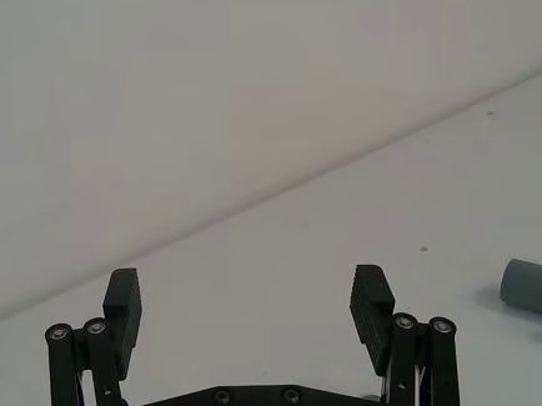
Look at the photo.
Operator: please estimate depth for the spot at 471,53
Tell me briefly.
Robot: Looks like 580 millimeters.
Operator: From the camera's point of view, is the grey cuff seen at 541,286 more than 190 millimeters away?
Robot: Yes.
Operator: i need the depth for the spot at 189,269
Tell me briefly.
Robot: Its depth is about 421 millimeters.
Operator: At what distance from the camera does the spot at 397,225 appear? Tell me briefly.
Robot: 413 millimeters or so.
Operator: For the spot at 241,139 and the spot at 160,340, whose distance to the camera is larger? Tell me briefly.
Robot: Farther: the spot at 241,139
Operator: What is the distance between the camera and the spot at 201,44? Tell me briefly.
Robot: Its depth is about 417 millimeters.
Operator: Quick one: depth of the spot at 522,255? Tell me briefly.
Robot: Depth: 350 millimeters.
